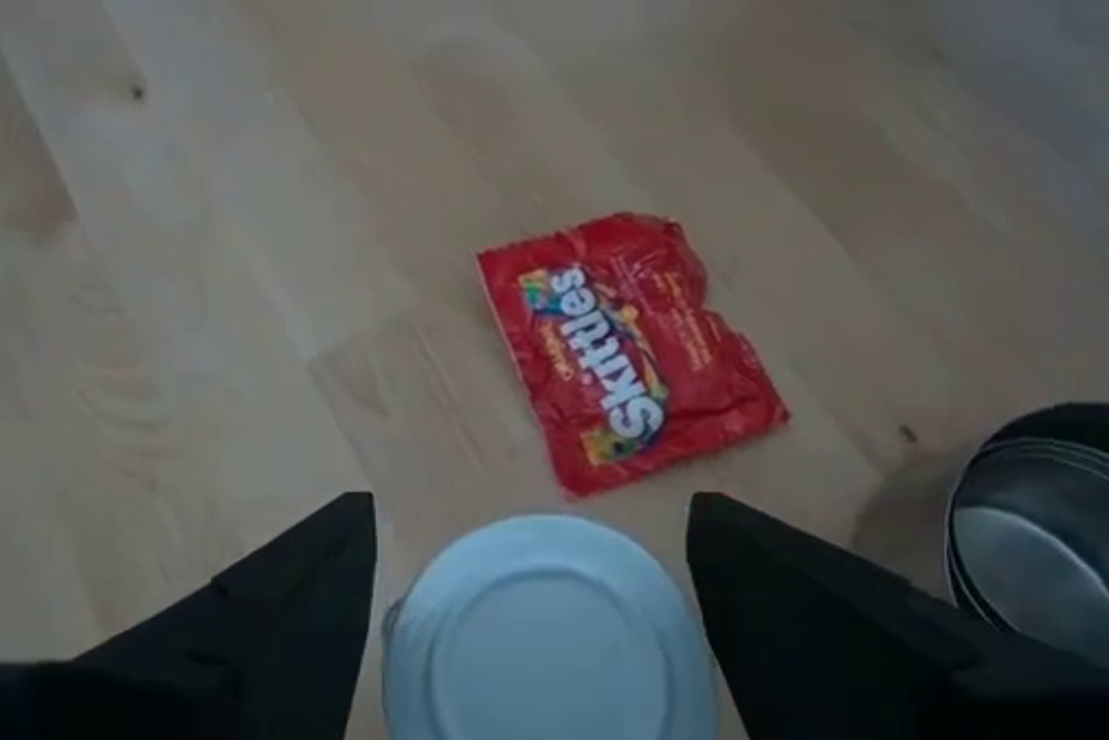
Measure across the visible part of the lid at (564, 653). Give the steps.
Physical size ≈ 4.0 cm
Edges: (387, 653), (706, 653)
Size in pixels = 706 - 387 = 319 px
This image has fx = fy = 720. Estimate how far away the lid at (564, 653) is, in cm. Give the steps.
Depth = focal length · physical size / size in pixels = 720 · 4.0 / 319 = 9.0 cm
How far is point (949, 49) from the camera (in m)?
0.265
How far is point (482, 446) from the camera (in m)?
0.218
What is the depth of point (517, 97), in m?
0.263
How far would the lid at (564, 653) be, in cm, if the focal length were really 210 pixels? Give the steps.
Depth = focal length · physical size / size in pixels = 210 · 4.0 / 319 = 2.6 cm
